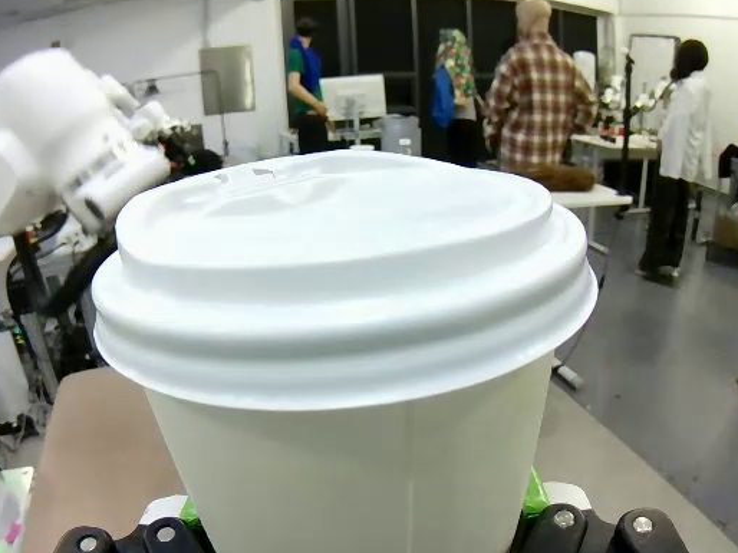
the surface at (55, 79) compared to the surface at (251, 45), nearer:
The surface at (55, 79)
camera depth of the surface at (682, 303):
10.1 ft
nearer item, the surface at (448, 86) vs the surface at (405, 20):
The surface at (448, 86)
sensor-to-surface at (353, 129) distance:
16.9 ft
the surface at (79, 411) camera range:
2.3 ft
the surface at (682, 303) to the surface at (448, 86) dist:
8.7 ft
